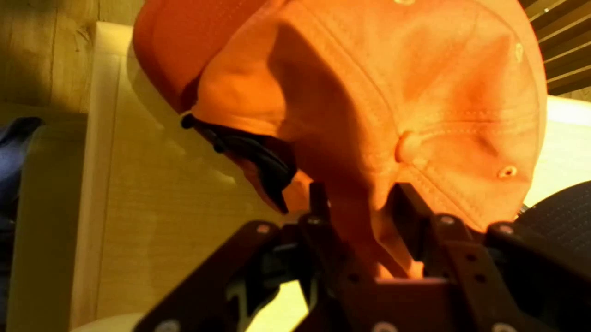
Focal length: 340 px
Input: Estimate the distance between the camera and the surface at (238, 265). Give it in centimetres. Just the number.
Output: 11
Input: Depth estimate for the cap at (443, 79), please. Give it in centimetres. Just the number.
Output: 15
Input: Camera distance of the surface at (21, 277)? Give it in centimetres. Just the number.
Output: 31
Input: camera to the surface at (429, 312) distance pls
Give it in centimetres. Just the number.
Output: 8
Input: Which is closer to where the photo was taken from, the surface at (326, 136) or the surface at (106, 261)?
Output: surface at (326, 136)
